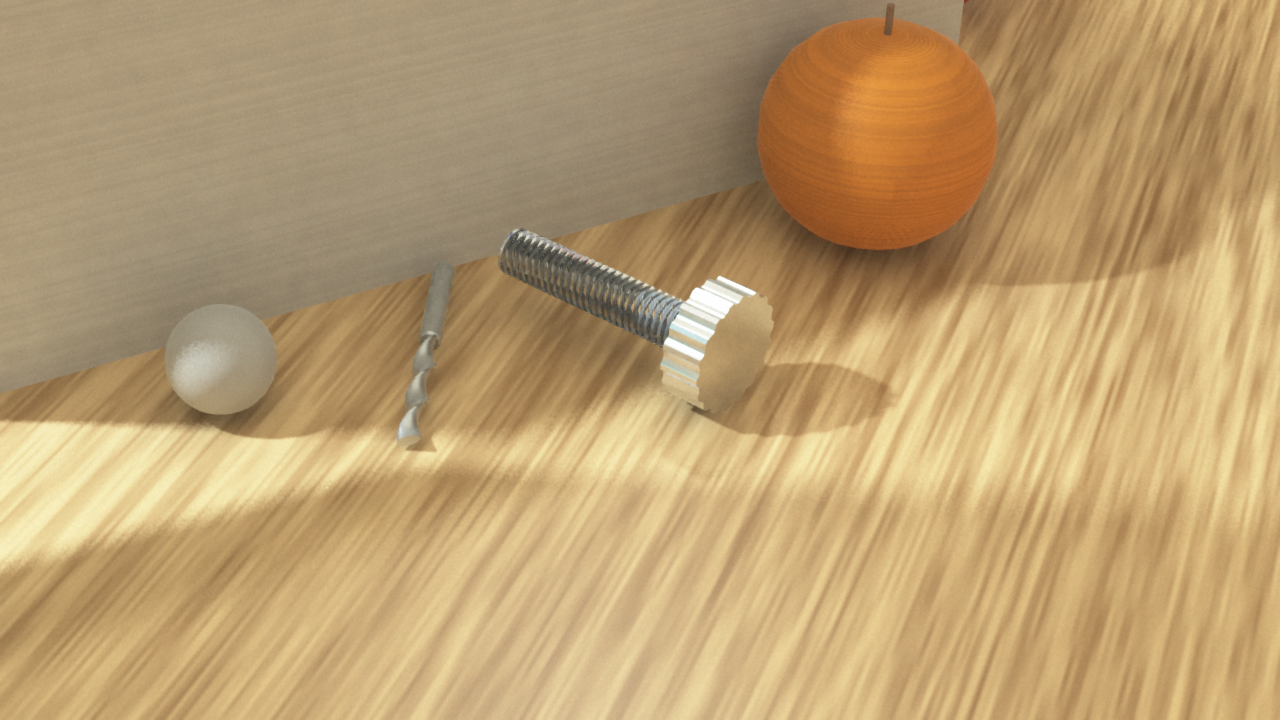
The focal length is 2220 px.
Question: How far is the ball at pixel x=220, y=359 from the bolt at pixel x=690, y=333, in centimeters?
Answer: ~13.4 centimetres

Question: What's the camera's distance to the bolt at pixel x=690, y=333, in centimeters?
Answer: ~63.9 centimetres

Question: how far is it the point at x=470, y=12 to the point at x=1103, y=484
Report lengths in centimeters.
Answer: ~23.6 centimetres

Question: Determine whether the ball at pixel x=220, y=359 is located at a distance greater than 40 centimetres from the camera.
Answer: yes

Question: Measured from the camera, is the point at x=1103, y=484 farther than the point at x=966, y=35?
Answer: no

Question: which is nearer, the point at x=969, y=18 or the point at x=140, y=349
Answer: the point at x=140, y=349

